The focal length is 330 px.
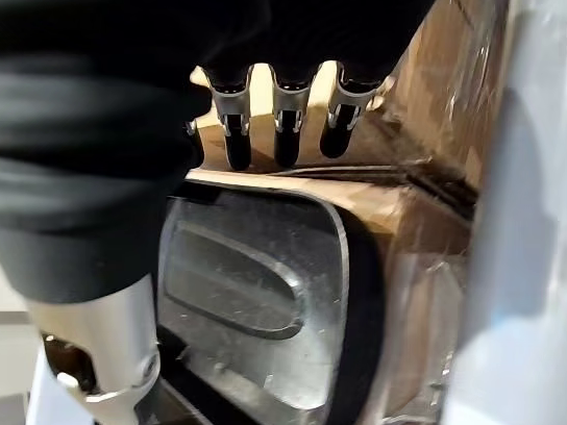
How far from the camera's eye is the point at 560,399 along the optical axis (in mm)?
91

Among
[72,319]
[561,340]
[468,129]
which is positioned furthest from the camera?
[468,129]

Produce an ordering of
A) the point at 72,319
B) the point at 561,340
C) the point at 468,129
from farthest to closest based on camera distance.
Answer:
the point at 468,129 → the point at 561,340 → the point at 72,319

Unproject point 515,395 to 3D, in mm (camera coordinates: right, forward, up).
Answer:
(66, 94, -52)

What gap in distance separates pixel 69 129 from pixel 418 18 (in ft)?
0.220

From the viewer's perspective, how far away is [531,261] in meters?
0.096

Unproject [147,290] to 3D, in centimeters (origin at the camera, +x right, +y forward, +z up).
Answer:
(-2.8, 6.6, -1.6)

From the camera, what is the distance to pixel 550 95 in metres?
0.097

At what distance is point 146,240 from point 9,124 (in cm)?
2.7

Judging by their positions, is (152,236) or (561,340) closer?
(152,236)

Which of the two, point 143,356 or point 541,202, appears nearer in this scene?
point 143,356

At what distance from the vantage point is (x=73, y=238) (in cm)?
5.4

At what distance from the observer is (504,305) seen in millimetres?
98

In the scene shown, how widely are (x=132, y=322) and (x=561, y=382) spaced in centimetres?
11.4

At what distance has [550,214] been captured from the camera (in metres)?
0.095

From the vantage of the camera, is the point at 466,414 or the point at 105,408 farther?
the point at 466,414

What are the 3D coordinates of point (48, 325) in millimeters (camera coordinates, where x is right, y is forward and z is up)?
(-46, 63, -22)

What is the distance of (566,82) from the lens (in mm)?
95

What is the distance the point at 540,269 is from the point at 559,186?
0.078ft

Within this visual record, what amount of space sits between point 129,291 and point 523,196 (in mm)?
108

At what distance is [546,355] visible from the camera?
0.303 ft

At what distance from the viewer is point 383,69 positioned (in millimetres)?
80
